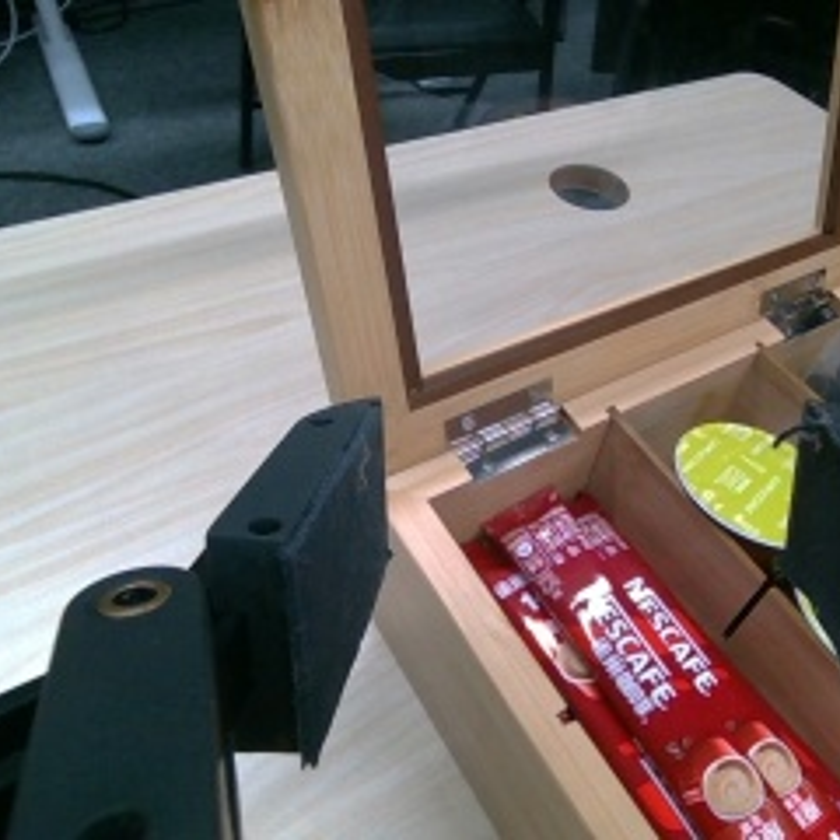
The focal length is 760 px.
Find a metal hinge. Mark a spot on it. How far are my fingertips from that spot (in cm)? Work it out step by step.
Where the fingertips would meet: pixel (593, 470), depth ≈ 11.4 cm
Metal hinge: pixel (505, 432), depth ≈ 22.8 cm
Ahead = object depth - fingertip depth = 22.8 - 11.4 = 11.4 cm
Right of the fingertips ≈ -1.6 cm
Down from the fingertips ≈ -0.4 cm
Total distance = √(ahead² + right² + down²) = √(11.4² + (-1.6)² + (-0.4)²) = 11.5 cm
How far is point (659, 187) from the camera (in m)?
0.249
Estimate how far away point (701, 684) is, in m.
0.207
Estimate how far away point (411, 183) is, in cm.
19.7
